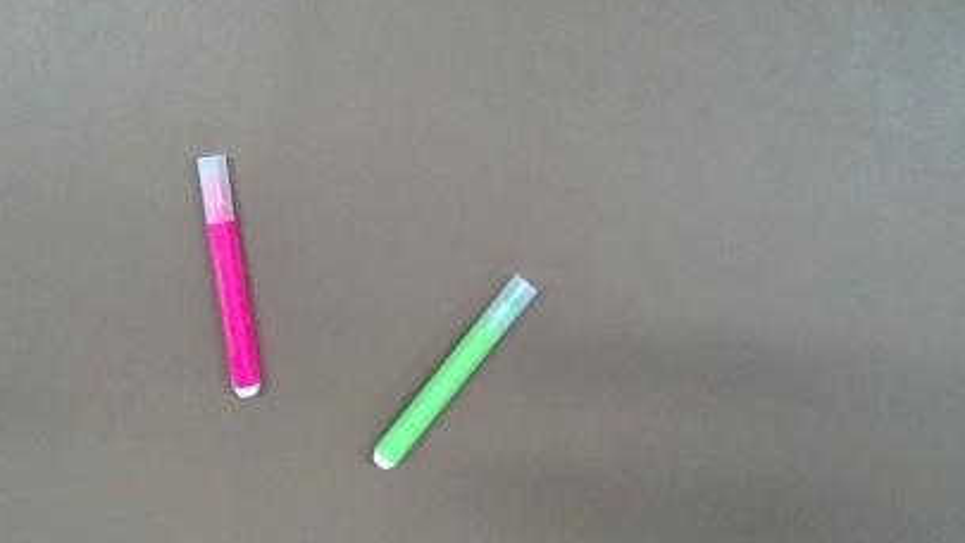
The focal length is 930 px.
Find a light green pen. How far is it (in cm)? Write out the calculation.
Position in the image: (513, 298)
Edge pixels: (378, 466), (528, 281)
Size in the image = √((528 - 378)² + (466 - 281)²) = 238 px
Physical size ≈ 13.3 cm
Depth = focal length × physical size / size in the image = 930 × 13.3 / 238 = 52.0 cm
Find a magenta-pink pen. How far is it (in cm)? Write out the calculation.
Position in the image: (234, 294)
Edge pixels: (212, 155), (248, 395)
Size in the image = √((248 - 212)² + (395 - 155)²) = 243 px
Physical size ≈ 13.2 cm
Depth = focal length × physical size / size in the image = 930 × 13.2 / 243 = 50.5 cm
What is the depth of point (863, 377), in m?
0.517
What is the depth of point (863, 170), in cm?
49.3
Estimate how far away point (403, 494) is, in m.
0.535
